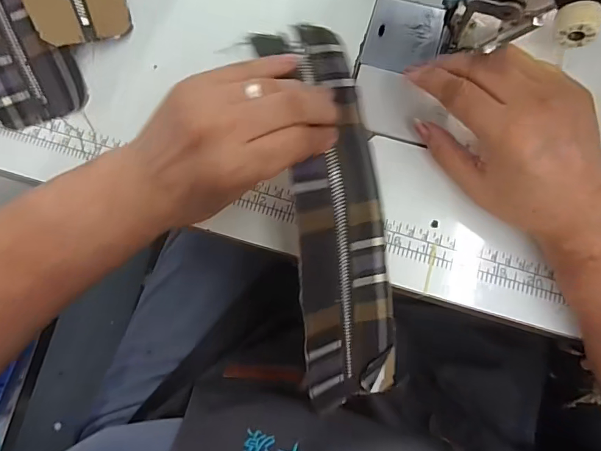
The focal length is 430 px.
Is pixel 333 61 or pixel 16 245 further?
pixel 333 61

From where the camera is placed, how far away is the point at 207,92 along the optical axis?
23.0cm

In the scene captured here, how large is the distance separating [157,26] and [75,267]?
20.7cm

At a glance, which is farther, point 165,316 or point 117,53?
point 165,316

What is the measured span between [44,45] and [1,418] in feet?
1.51

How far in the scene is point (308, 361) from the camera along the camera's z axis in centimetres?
28.0

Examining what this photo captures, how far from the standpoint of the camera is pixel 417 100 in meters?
0.33

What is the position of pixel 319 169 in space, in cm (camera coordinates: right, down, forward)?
(1.2, -3.5, 27.1)

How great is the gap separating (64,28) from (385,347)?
326mm

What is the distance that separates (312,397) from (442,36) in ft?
0.95

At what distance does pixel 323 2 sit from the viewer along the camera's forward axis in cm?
35.3

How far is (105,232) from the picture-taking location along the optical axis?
0.24 meters

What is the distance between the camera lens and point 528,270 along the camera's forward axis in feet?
0.99

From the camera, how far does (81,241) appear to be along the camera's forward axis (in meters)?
0.24

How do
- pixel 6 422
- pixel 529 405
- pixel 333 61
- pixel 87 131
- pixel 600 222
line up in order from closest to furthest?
pixel 600 222, pixel 333 61, pixel 87 131, pixel 529 405, pixel 6 422

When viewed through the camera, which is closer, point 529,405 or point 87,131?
point 87,131

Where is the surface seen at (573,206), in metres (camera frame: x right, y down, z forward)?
(0.164, -0.012, 0.260)

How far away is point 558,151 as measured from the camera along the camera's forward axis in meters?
0.25

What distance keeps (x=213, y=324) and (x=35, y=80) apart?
11.13 inches

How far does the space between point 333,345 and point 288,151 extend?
139mm

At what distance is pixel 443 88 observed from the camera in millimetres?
270

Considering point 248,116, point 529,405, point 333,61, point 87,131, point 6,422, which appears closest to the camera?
point 248,116

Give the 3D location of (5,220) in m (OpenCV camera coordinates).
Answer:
(-0.169, -0.003, 0.247)
